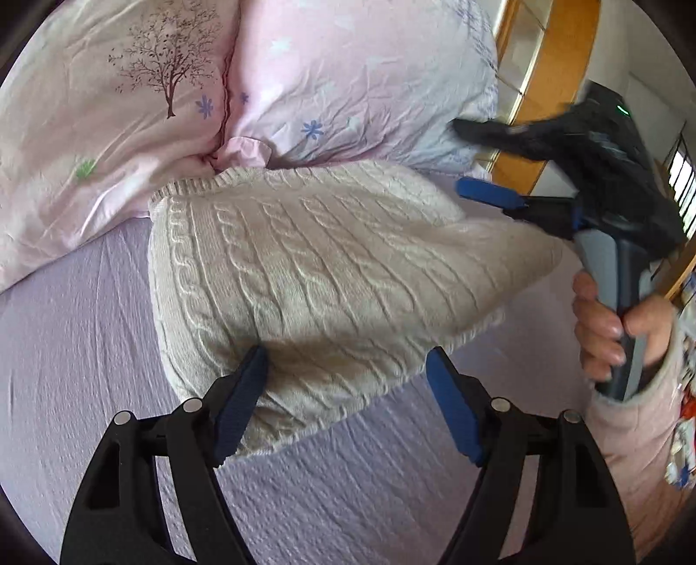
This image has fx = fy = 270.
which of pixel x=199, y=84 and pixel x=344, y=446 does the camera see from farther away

pixel x=199, y=84

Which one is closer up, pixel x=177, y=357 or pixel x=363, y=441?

pixel x=177, y=357

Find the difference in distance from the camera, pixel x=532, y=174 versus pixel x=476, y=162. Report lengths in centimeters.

89.9

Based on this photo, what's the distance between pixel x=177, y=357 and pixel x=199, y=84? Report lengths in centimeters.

23.4

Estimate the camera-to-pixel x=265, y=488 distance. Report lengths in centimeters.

10.4

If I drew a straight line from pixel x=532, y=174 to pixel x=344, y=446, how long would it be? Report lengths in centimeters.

185.5

